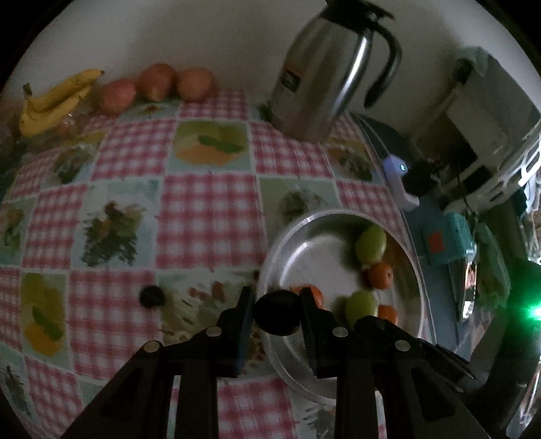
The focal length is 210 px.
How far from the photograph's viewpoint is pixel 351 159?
13.59 inches

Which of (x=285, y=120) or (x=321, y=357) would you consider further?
(x=285, y=120)

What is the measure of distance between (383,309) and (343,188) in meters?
0.189

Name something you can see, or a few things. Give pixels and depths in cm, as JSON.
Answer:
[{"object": "steel bowl", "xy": [414, 270], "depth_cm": 24.5}, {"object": "dark round fruit", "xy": [277, 312], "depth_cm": 11.4}, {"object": "checked cloth", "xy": [206, 216], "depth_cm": 22.9}]

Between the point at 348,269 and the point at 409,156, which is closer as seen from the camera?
the point at 348,269

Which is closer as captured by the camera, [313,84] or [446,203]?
[313,84]

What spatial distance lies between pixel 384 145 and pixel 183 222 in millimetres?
476

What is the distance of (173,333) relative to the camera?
0.566 ft

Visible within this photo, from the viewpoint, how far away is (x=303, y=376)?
0.562ft

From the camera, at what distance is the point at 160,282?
18.8cm

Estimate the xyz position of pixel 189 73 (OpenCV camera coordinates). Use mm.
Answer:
(-151, -294, 262)

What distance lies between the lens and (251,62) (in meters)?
0.308

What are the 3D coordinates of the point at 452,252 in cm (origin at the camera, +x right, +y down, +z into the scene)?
(30.7, 2.5, 26.0)

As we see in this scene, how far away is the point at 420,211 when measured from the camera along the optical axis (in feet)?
1.187

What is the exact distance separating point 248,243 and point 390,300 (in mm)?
210

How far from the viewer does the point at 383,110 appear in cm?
44.0

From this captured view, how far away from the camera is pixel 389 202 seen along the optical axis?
331mm

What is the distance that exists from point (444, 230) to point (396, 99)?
0.390 m
